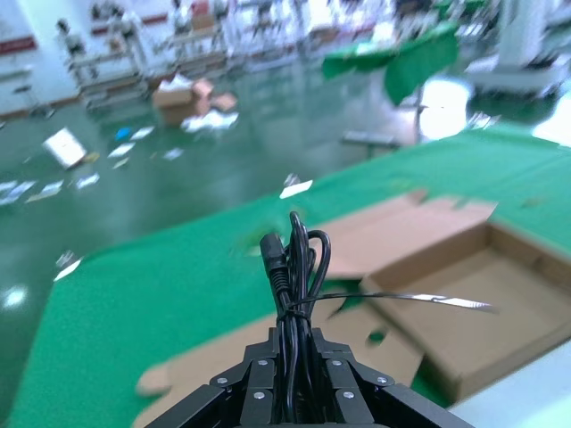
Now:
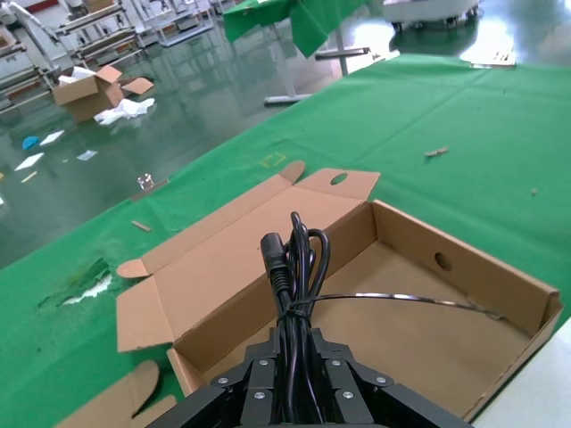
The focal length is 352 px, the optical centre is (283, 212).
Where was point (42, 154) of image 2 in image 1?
[132, 146]
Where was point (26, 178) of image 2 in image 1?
[117, 165]
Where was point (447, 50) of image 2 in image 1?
[523, 120]
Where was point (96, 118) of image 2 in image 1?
[183, 124]
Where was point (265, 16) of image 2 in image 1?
[362, 63]
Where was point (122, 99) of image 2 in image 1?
[209, 112]
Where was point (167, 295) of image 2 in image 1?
[339, 255]
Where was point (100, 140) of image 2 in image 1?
[182, 144]
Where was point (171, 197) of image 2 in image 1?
[316, 197]
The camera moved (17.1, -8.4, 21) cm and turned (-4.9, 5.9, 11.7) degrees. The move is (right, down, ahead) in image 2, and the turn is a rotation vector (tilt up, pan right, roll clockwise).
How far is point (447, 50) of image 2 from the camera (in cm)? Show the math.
In image 1: (523, 120)
Lens distortion: small
Corrected for the turn = (523, 120) rotated by (4.9, -5.9, -11.7) degrees = (454, 51)
Shift in x = 454 - 447 = 7 px, too small to triangulate
Estimated depth ≈ 269.5 cm
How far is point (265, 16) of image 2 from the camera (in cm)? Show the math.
In image 1: (362, 63)
Lens distortion: small
Corrected for the turn = (362, 63) rotated by (4.9, -5.9, -11.7) degrees = (292, 19)
Shift in x = 292 - 265 = 27 px
Pixels from centre = 292 - 283 = 9 px
Depth = (focal length * move right - pixels from centre * move ahead) / shift = (352 * 17.1 - 9 * 21) / 27 = (6019.2 - 189) / 27 = 5830.2 / 27 = 215.9 cm
